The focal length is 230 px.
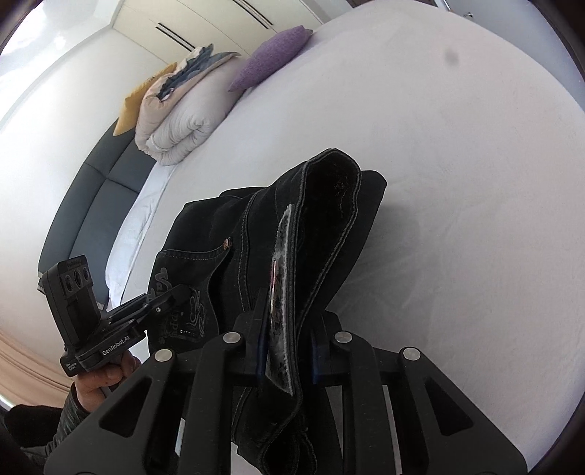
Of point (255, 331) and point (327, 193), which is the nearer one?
point (255, 331)

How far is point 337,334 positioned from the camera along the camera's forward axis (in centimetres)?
8.4

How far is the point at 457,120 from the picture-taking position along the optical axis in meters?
0.142

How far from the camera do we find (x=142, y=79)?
1682mm

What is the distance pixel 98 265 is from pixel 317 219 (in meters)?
1.730

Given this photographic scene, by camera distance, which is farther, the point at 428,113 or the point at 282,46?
the point at 282,46

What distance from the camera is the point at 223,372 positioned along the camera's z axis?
0.202ft

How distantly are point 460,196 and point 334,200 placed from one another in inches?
3.85

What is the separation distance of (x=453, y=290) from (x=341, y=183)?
95 mm

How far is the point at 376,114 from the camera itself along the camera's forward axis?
0.737 feet

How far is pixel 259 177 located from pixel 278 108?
0.746ft

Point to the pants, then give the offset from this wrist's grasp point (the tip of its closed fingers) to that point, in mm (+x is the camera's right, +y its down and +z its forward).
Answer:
(322, 234), offset (16, -41, -12)

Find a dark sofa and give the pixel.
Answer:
(91, 204)

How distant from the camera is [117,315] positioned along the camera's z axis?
19.4 centimetres

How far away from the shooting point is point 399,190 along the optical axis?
0.553 ft

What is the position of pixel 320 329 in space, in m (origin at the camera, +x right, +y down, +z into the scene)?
(0.013, 0.036, 0.090)

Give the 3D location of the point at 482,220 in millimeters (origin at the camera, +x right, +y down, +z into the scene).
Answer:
(127, -15, 110)

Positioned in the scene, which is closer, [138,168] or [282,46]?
[282,46]

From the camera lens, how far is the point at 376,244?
164mm
